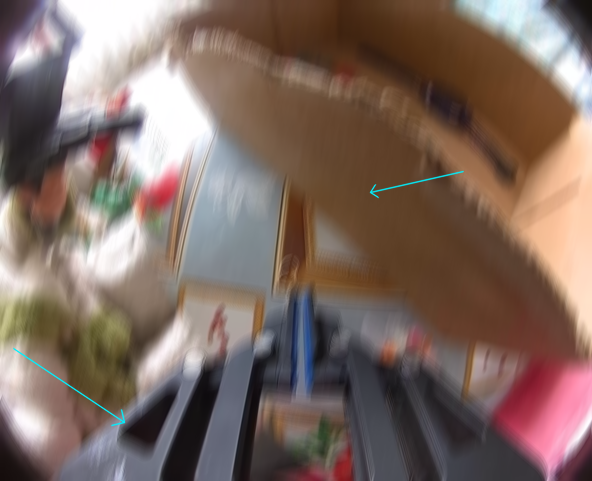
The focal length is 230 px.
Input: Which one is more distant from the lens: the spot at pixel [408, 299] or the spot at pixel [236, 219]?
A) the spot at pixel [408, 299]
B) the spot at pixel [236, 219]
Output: B
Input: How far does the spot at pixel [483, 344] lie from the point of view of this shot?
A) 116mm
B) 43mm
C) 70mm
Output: C
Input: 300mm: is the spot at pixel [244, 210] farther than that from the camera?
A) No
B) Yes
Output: A
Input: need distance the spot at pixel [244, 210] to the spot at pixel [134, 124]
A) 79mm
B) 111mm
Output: B
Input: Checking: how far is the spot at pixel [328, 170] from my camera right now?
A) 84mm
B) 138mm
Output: A
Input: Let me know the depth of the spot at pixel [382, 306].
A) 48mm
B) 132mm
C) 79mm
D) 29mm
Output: B
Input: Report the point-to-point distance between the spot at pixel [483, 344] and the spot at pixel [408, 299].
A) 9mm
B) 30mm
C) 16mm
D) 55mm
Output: D
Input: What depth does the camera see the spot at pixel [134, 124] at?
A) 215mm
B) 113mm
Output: B
